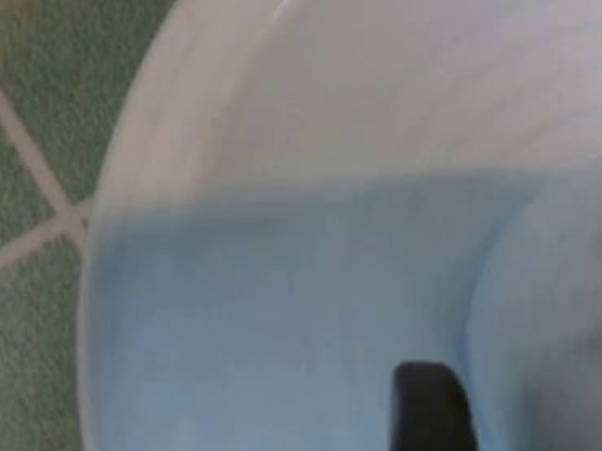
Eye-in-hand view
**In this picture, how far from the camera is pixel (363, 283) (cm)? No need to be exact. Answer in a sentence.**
From where the picture was taken, pixel (363, 283) is about 16 cm away.

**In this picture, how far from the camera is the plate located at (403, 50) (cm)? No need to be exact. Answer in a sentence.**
From where the picture was taken, the plate located at (403, 50) is about 17 cm away.

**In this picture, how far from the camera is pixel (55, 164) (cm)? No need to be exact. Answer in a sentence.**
From where the picture was taken, pixel (55, 164) is about 16 cm away.

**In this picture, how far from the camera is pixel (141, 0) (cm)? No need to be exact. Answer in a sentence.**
From where the picture was taken, pixel (141, 0) is about 17 cm away.

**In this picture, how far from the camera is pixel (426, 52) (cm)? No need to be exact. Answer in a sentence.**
From where the picture was taken, pixel (426, 52) is about 17 cm away.

